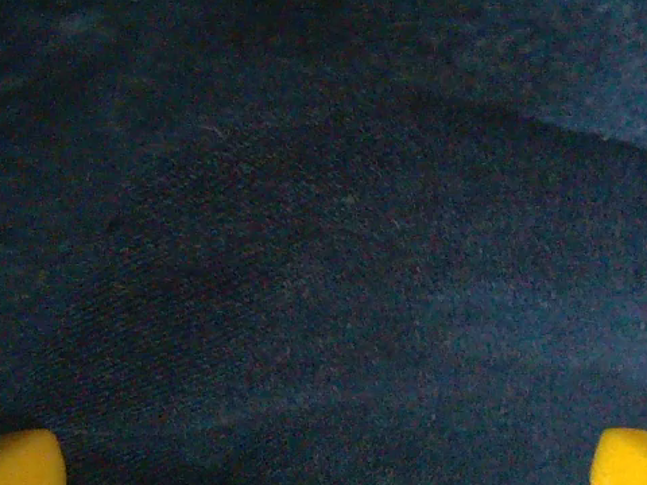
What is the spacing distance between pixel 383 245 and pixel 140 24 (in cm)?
5.6

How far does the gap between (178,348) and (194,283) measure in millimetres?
12

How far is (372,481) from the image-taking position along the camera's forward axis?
0.118 m

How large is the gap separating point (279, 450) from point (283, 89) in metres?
0.072

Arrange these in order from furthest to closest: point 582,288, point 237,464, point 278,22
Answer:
1. point 582,288
2. point 237,464
3. point 278,22

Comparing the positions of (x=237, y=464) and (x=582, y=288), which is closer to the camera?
(x=237, y=464)

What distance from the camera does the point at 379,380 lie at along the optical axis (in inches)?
4.49

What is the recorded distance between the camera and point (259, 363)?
0.098m

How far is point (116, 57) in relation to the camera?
0.075 m

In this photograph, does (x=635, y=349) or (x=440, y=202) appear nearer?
(x=440, y=202)

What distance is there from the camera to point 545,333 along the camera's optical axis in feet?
0.424

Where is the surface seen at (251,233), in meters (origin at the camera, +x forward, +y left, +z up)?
(0.093, 0.013, 0.002)

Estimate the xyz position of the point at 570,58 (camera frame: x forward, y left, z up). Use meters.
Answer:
(0.110, -0.051, 0.038)

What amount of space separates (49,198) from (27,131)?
0.034ft

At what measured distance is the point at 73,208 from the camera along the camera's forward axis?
82 mm

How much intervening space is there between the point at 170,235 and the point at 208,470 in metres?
0.049

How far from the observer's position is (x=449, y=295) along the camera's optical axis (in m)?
0.113

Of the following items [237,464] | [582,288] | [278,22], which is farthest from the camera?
[582,288]

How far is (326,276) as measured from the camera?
99 mm

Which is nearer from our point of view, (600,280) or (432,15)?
(432,15)

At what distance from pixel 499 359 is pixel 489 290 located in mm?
21

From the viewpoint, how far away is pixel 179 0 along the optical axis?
75mm

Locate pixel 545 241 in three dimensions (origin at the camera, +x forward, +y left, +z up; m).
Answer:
(0.121, -0.051, 0.000)
